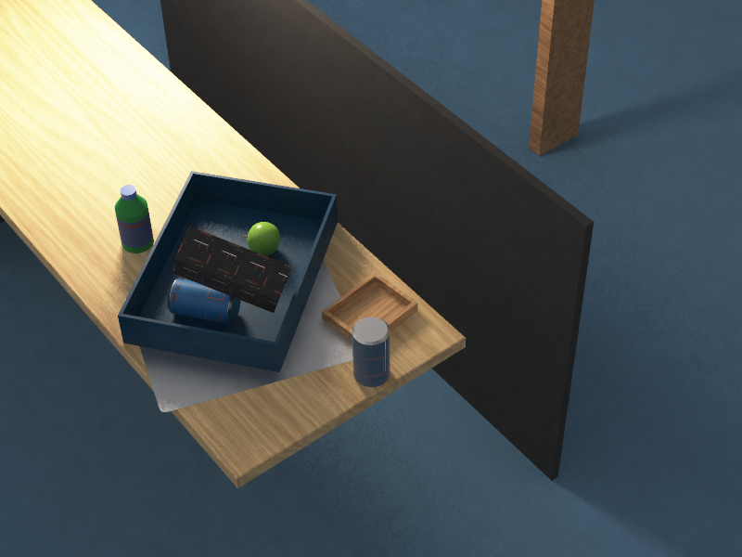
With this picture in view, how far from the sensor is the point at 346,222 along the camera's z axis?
3.418 meters

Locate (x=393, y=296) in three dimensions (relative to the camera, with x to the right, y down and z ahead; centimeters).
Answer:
(4.3, 3.4, 264.1)

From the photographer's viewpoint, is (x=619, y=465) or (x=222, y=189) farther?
(x=619, y=465)

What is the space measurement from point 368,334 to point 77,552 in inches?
40.72

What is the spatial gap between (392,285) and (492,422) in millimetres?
763

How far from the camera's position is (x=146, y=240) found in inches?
107.19

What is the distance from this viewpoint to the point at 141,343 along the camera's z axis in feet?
8.405

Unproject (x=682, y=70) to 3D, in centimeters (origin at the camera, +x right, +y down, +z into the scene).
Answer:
(93.4, -62.5, 420.3)

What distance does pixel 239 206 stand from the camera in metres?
2.816

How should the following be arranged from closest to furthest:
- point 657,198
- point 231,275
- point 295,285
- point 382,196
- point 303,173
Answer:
point 231,275 < point 295,285 < point 382,196 < point 303,173 < point 657,198

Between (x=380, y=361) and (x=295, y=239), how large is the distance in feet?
1.351

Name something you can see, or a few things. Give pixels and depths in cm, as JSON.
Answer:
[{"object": "tray", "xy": [369, 304], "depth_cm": 262.9}, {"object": "box", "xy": [231, 269], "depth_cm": 249.5}]

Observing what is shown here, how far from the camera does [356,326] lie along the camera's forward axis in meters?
2.431

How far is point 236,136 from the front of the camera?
297.3cm

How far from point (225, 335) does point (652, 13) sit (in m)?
2.421

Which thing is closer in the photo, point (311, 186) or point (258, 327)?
point (258, 327)

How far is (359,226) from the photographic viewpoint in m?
3.369

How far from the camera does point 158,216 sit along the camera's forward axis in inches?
110.47
